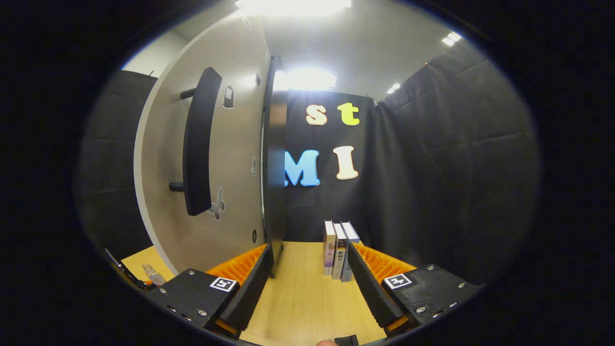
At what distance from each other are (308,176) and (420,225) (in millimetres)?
800

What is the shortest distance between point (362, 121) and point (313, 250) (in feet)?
3.73

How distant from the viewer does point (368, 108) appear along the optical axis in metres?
1.18

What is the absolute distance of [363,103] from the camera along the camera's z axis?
1.20 meters

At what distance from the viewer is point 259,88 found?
319mm

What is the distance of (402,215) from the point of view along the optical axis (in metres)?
0.74

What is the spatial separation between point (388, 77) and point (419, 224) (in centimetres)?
281.4

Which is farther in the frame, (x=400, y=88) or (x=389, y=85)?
(x=389, y=85)

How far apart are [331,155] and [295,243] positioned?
0.72 meters

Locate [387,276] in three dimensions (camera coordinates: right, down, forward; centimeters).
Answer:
(5.7, 8.1, 7.5)

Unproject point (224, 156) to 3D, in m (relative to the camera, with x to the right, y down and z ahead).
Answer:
(-0.134, -0.035, 0.216)

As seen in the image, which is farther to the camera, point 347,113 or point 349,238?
point 347,113

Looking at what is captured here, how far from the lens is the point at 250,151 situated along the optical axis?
309 mm

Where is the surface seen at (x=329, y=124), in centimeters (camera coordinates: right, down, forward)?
(17.4, -47.0, 114.1)

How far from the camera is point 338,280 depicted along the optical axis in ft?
1.45

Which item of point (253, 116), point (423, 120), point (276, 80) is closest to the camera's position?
point (253, 116)

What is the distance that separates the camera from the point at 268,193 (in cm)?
39.1

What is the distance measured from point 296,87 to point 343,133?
26.72 inches

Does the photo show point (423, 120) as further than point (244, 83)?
Yes

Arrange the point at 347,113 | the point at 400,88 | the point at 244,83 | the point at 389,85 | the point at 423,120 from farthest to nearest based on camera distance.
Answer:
the point at 389,85 > the point at 347,113 > the point at 400,88 > the point at 423,120 > the point at 244,83

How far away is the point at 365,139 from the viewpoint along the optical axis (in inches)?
43.99

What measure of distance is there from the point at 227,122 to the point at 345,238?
1.499ft

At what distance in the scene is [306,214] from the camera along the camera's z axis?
1.03 meters
